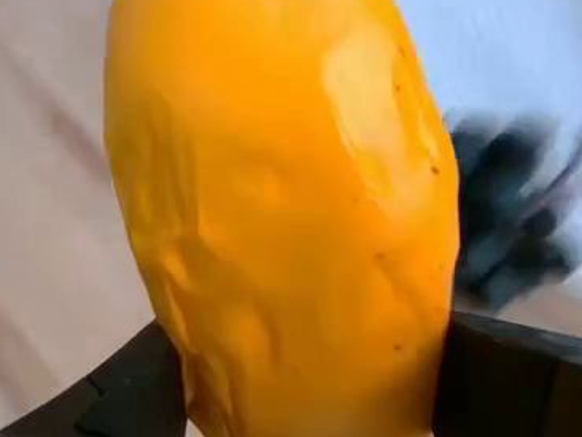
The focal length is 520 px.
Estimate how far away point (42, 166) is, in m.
0.262
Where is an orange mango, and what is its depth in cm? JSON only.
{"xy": [285, 228], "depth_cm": 7.8}
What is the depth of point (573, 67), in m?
0.212
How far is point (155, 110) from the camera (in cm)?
7.9
